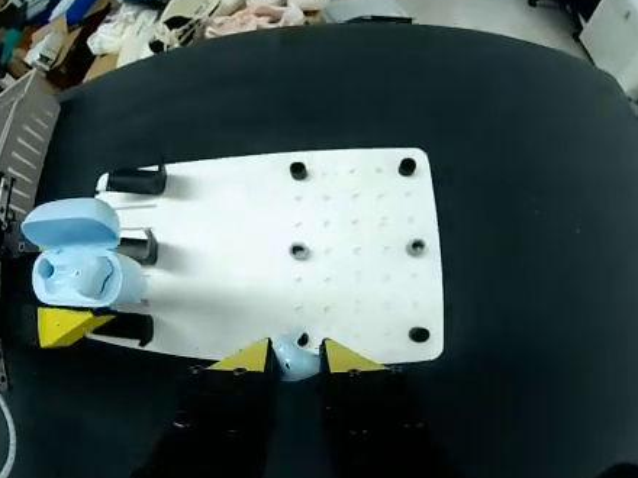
viewer distance to the spot at [499, 103]	23.9 cm
measured depth of the spot at [128, 158]	25.3 cm
depth of the spot at [108, 364]	20.9 cm
depth of the spot at [342, 26]	27.2 cm
